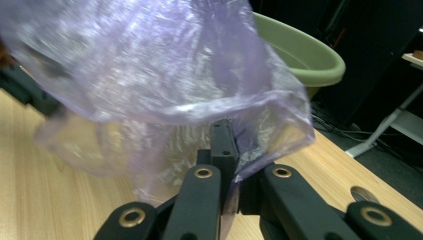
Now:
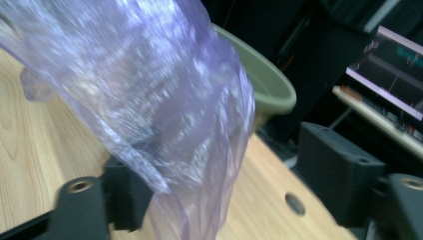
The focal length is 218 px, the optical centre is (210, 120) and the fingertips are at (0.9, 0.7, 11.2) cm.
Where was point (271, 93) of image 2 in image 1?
[313, 67]
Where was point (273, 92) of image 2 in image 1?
[316, 66]
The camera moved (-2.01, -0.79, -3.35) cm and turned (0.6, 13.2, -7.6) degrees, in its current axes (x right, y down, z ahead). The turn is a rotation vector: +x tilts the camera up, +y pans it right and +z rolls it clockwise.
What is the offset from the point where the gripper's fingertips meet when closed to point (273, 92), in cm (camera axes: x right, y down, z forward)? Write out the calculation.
Same point in image 1: (316, 66)
Lens distortion: small
Without the rotation = (316, 66) rotated by (-0.6, -13.2, 7.6) degrees = (265, 83)
Shift in y = 83 - 92 = -9 px, too small to triangulate
Depth by eye ~ 30.5 cm
Right of the camera = (x - centre x) * depth / focal length = (273 - 210) * 30.5 / 218 = 8.8 cm
Down from the camera = (y - centre y) * depth / focal length = (92 - 120) * 30.5 / 218 = -3.9 cm
Offset = (right, down, depth) - fingertips = (8.8, -3.9, 30.5) - (0.9, 0.7, 11.2) = (7.9, -4.6, 19.3) cm
Between the fingers? no
